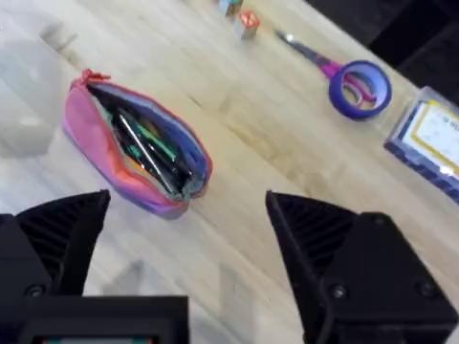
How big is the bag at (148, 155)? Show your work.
Real span: about 21.5 cm
Endpoints: (68, 96), (199, 192)
Apparent span = sqrt((199 - 68)^2 + (192 - 96)^2) = 162 px
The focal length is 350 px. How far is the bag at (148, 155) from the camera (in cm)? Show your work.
Distance = focal length * real span / apparent span = 350 * 21.5 / 162 = 46.5 cm
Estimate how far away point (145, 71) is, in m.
0.557
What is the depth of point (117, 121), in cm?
47.9
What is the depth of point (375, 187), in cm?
55.1
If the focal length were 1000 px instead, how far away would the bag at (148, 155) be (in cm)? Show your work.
Distance = focal length * real span / apparent span = 1000 * 21.5 / 162 = 132.7 cm
